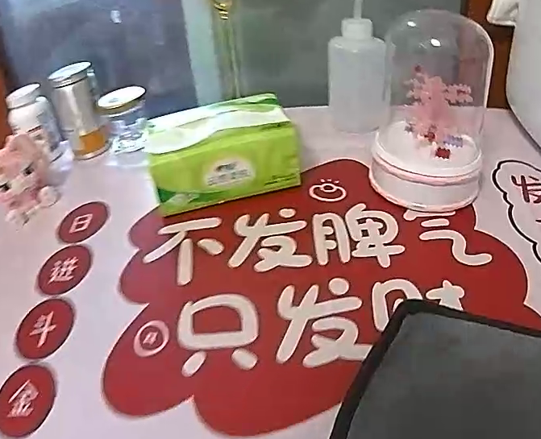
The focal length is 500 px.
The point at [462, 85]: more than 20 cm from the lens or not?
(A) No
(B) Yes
(B) Yes
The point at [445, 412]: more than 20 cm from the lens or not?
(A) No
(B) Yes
(B) Yes
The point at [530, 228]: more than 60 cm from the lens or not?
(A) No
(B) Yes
(A) No
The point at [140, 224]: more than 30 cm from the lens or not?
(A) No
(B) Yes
(B) Yes
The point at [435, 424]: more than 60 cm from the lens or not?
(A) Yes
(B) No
(B) No
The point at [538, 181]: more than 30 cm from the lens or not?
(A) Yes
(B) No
(A) Yes
